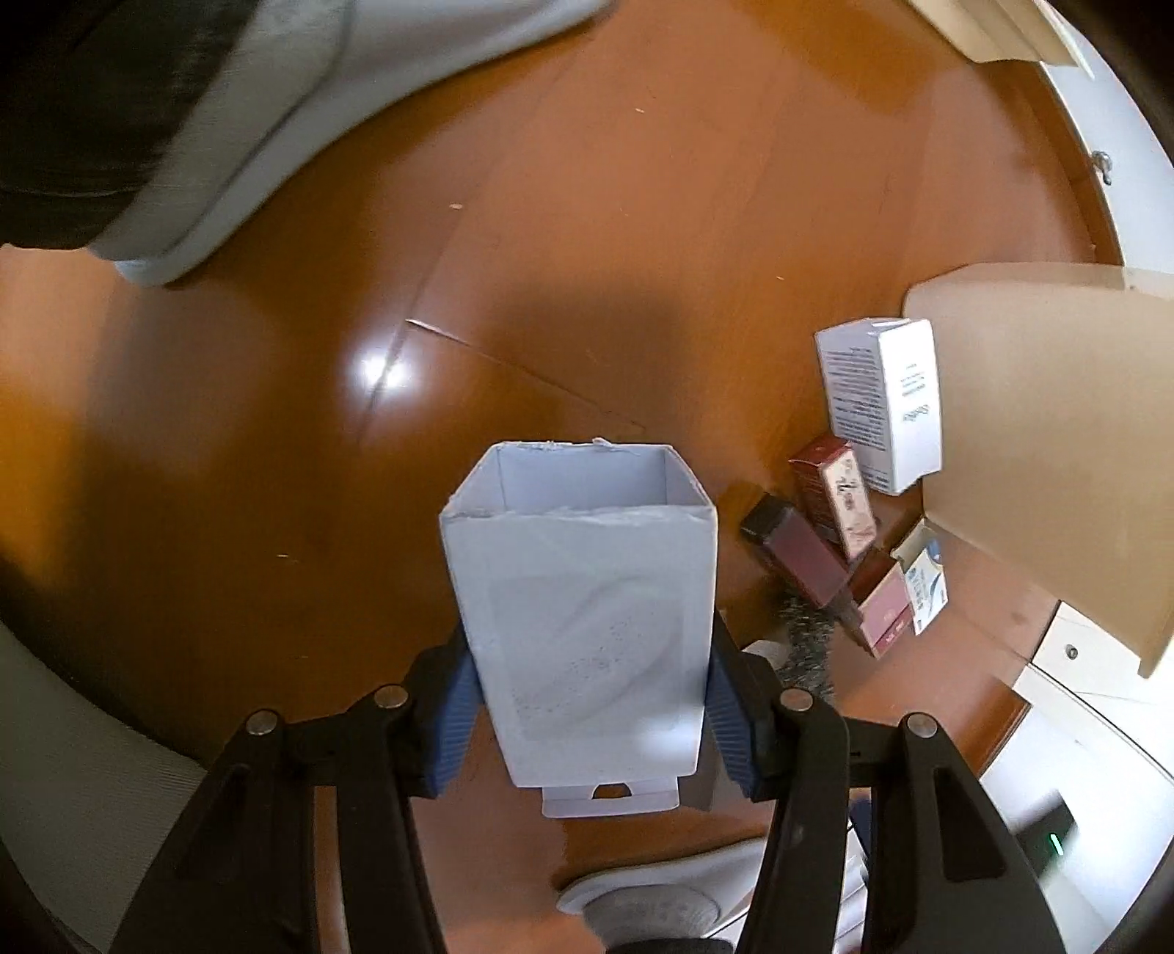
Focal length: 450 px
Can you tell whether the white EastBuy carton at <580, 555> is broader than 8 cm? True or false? false
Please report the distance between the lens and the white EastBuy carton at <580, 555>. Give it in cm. 8.5
